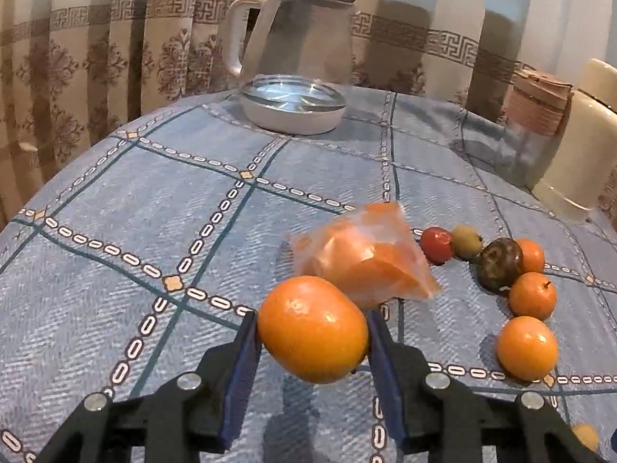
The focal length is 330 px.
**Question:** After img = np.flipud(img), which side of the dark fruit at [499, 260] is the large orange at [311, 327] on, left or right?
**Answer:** Left

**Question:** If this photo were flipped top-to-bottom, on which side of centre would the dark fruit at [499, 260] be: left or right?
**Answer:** Right

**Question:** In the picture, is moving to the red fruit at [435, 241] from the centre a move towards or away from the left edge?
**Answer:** Away from

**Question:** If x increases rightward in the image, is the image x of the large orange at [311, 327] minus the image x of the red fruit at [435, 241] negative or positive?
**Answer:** Negative

